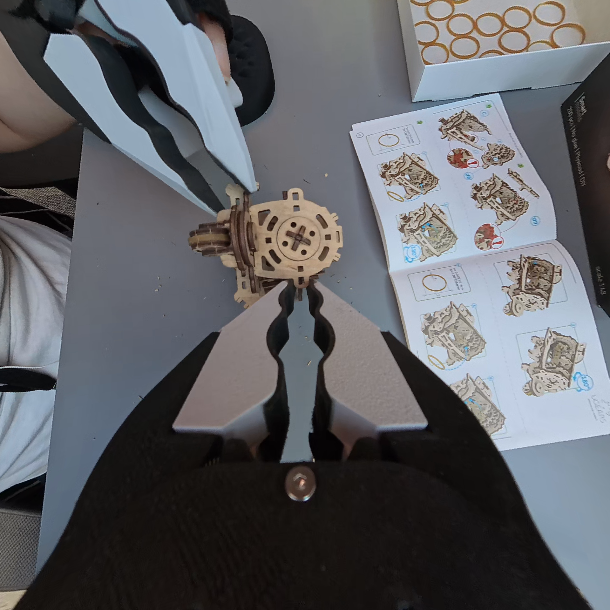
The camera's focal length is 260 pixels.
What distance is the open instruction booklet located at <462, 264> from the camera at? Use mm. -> 216
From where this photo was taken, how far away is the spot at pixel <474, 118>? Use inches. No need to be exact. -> 9
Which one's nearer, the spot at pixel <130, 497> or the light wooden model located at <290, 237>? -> spot at pixel <130, 497>
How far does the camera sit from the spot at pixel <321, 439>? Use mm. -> 205
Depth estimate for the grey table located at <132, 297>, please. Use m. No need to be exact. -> 0.24
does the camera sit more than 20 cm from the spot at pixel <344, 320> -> No.
